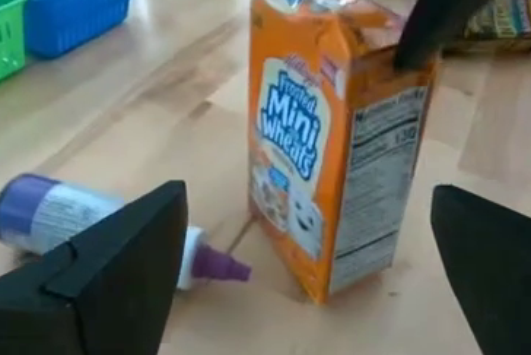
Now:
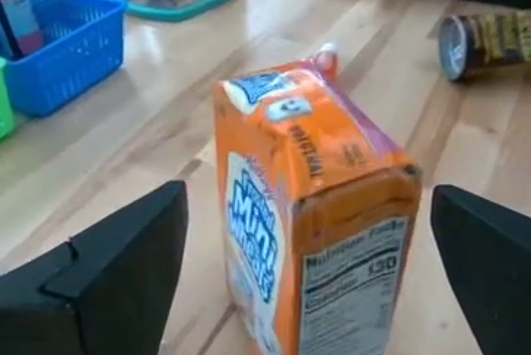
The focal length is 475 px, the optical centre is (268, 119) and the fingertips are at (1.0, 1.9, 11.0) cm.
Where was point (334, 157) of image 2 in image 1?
[375, 30]
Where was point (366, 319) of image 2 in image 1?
[391, 187]
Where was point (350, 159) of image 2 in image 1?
[388, 33]
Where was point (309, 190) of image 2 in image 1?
[359, 52]
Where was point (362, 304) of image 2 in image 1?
[389, 171]
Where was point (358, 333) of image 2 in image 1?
[384, 202]
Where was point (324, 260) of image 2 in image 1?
[368, 117]
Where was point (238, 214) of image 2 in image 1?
[274, 114]
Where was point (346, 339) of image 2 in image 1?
[375, 207]
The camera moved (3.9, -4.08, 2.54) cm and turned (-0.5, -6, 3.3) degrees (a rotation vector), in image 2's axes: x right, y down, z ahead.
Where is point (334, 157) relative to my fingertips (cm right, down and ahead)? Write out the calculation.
In image 1: (375, 30)
Lens distortion: small
With the camera's turn undone = (375, 30) rotated by (0.5, 6, -3.3) degrees = (423, 15)
Parallax in y = 15 - 157 = -142 px
Pixels from centre = 15 - 119 = -104 px
Depth = (focal length * move down - pixels from centre * move ahead) / parallax = (475 * (-4.08) - (-104) * 2.54) / (-142) = (-1938 - (-264.16)) / (-142) = -1673.84 / (-142) = 11.8 cm
Right of the camera = (x - centre x) * depth / focal length = (334 - 268) * 11.8 / 475 = 1.6 cm
Down from the camera = (y - centre y) * depth / focal length = (157 - 119) * 11.8 / 475 = 0.9 cm
Offset = (right, down, depth) - fingertips = (1.6, 0.9, 11.8) - (1.0, 1.9, 11.0) = (0.6, -1.0, 0.8) cm
Between the fingers? maybe
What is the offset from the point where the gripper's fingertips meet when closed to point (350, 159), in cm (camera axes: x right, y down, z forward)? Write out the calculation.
In image 1: (388, 33)
Lens distortion: small
With the camera's turn undone = (388, 33) rotated by (0.5, 6, -3.3) degrees = (437, 17)
Parallax in y = 17 - 159 = -142 px
Pixels from centre = 17 - 119 = -102 px
Depth = (focal length * move down - pixels from centre * move ahead) / parallax = (475 * (-4.08) - (-102) * 2.54) / (-142) = (-1938 - (-259.08)) / (-142) = -1678.92 / (-142) = 11.8 cm
Right of the camera = (x - centre x) * depth / focal length = (350 - 268) * 11.8 / 475 = 2.0 cm
Down from the camera = (y - centre y) * depth / focal length = (159 - 119) * 11.8 / 475 = 1.0 cm
Offset = (right, down, depth) - fingertips = (2.0, 1.0, 11.8) - (1.0, 1.9, 11.0) = (1.0, -0.9, 0.8) cm
Between the fingers? maybe
